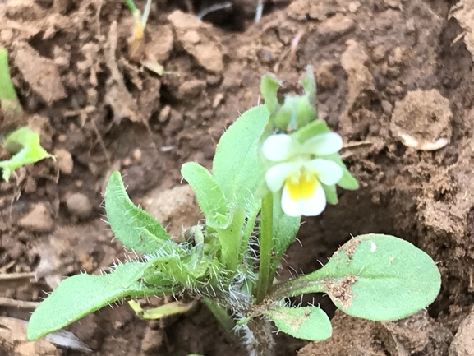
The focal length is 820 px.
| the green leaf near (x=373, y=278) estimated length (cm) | 3 |
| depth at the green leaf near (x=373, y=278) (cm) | 14 |
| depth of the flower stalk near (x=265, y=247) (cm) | 14 |
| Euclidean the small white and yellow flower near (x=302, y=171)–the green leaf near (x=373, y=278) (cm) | 3 |
